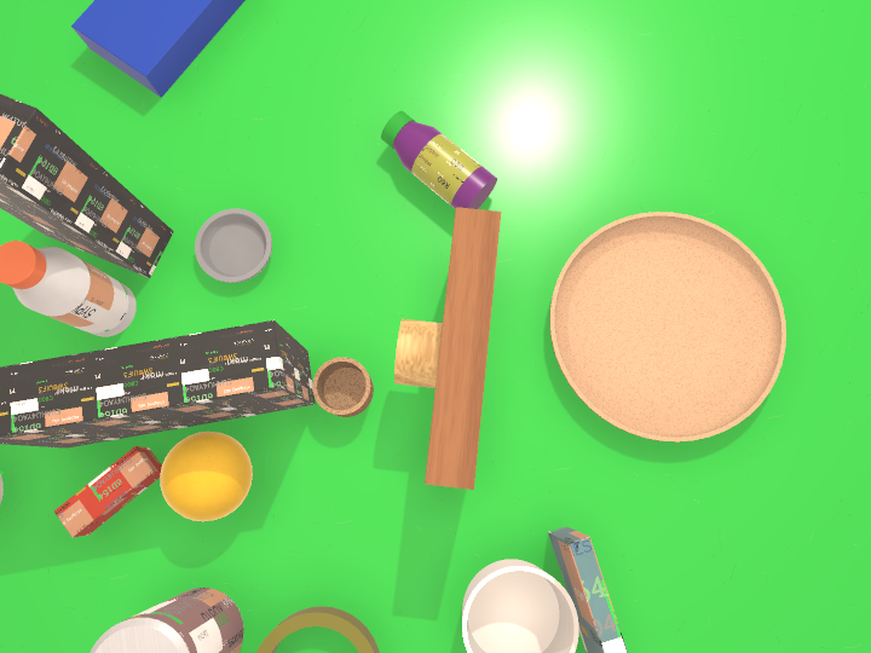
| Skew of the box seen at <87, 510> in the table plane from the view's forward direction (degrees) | 52 |
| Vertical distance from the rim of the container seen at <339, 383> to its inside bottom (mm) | 29 |
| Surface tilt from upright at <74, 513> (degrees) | 90 |
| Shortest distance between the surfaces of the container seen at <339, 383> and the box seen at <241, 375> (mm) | 5 |
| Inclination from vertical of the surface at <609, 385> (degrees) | 90 |
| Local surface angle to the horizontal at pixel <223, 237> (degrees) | 1 |
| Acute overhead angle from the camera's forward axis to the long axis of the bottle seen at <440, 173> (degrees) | 47 |
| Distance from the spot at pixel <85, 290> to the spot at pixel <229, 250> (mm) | 125 |
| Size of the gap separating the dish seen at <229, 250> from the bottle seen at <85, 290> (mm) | 63 |
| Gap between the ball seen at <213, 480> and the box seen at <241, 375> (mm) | 10 |
